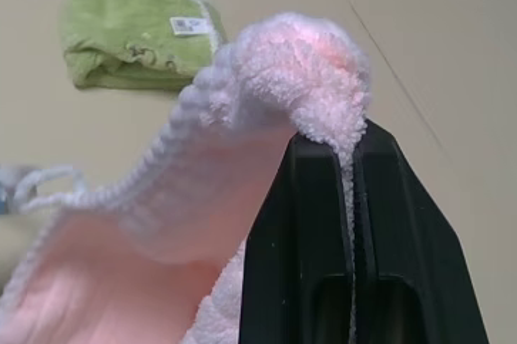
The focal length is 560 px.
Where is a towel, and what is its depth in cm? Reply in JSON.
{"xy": [134, 33], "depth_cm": 50.5}
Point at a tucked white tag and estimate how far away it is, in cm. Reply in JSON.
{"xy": [184, 26], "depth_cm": 53.4}
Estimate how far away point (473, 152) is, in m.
0.58
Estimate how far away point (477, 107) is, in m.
0.64
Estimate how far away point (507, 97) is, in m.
0.68
